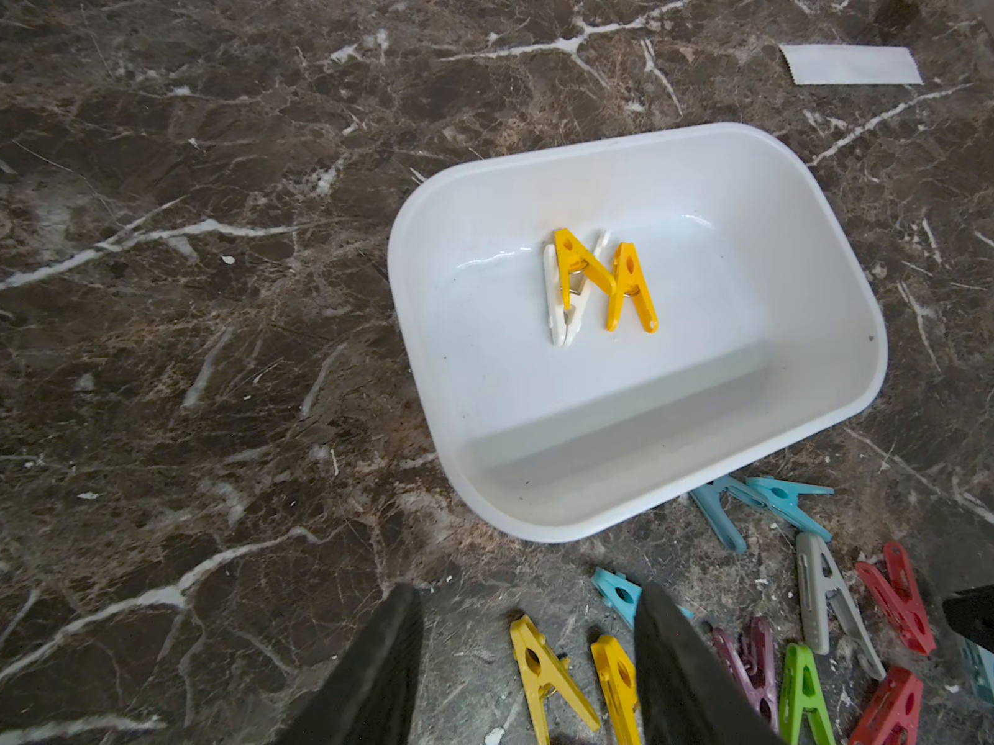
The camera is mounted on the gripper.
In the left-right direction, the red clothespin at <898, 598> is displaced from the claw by 22.0 cm to the right.
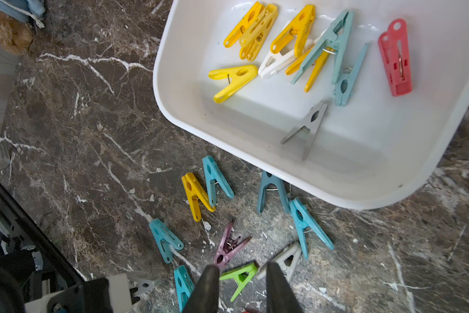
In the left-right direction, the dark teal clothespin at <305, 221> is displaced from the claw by 6.3 cm to the right.
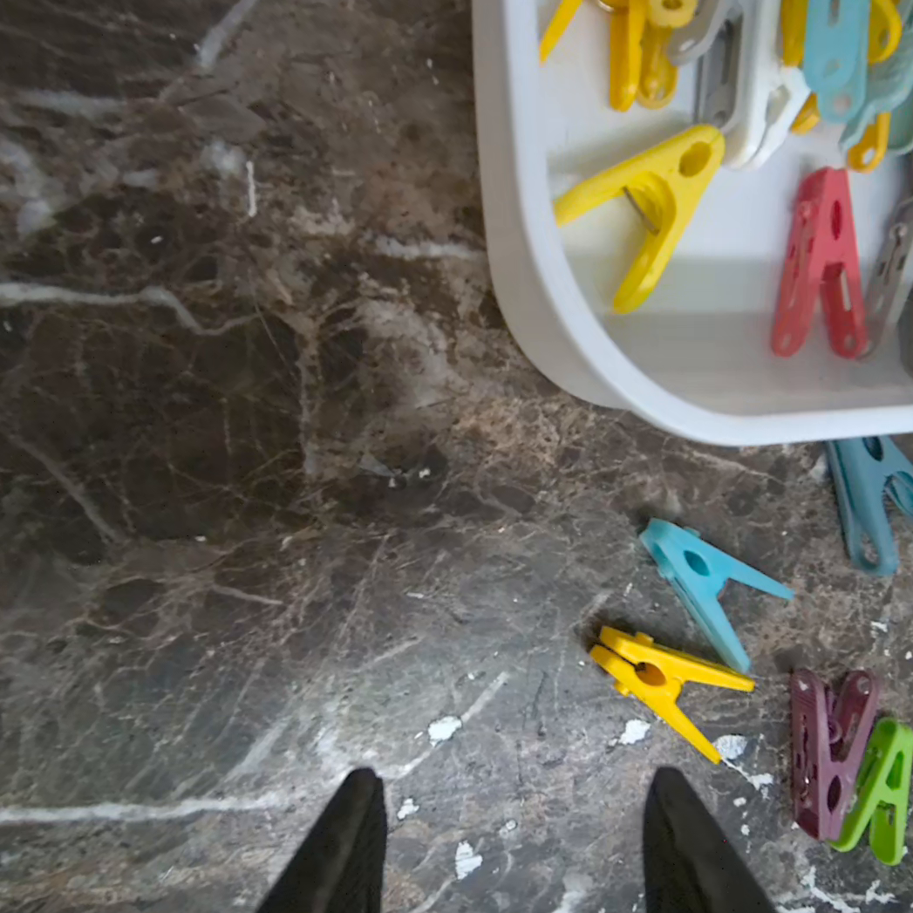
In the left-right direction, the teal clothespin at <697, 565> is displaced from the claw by 5.8 cm to the right.
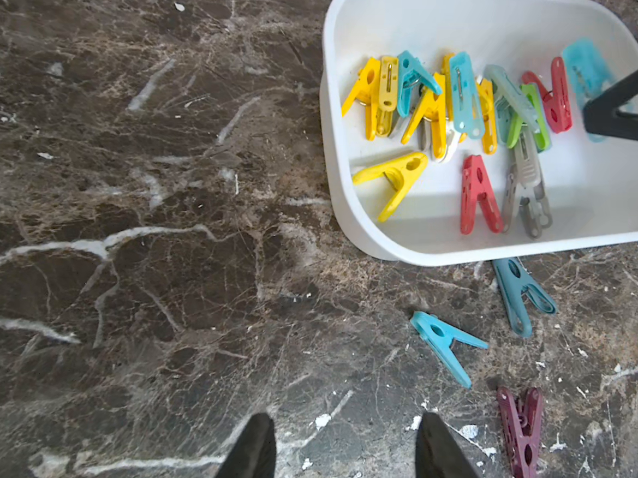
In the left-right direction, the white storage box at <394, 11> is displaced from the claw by 3.3 cm to the right.
